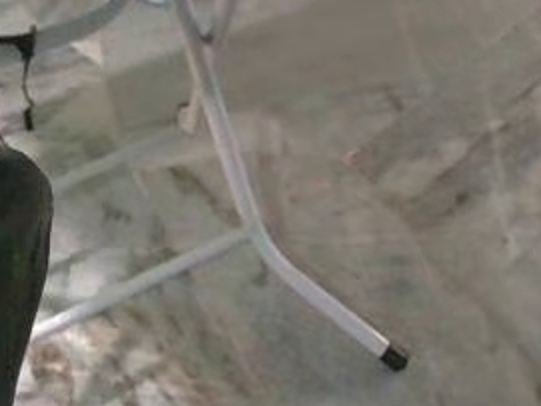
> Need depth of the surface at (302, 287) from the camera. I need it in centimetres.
101.6 centimetres
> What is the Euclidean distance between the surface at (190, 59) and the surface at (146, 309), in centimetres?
35.2 centimetres
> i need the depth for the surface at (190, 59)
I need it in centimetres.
91.6 centimetres
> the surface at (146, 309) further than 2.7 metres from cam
no
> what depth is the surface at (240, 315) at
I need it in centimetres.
107.8 centimetres
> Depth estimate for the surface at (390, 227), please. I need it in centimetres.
118.2 centimetres
